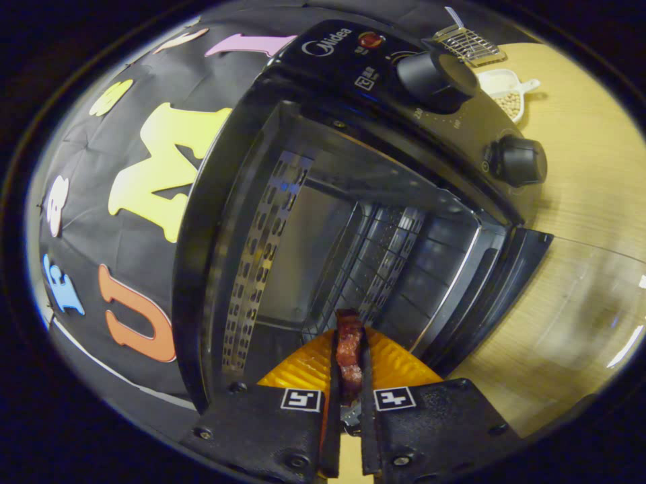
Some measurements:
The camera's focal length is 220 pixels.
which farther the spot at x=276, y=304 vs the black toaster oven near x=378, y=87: The spot at x=276, y=304.
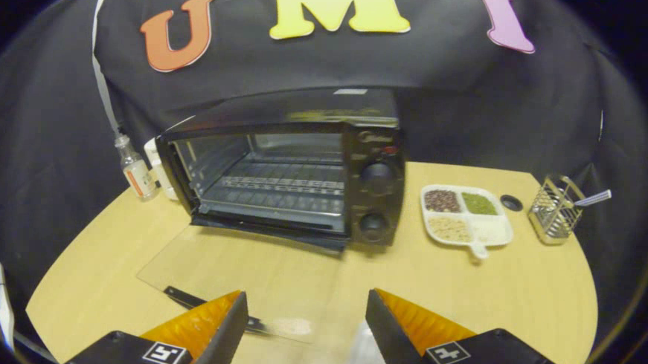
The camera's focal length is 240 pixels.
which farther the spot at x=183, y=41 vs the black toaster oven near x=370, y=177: The spot at x=183, y=41.
